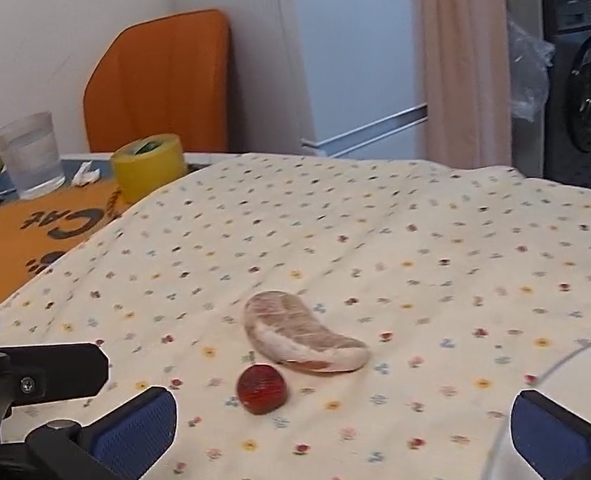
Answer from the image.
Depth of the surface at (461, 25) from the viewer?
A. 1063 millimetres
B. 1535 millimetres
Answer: A
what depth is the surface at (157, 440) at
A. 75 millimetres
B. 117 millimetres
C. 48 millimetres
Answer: B
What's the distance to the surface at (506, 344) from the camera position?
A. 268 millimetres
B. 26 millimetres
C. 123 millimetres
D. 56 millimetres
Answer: A
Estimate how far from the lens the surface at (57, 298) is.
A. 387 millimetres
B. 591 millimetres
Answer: A
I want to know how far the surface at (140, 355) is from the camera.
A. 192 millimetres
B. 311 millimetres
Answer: B
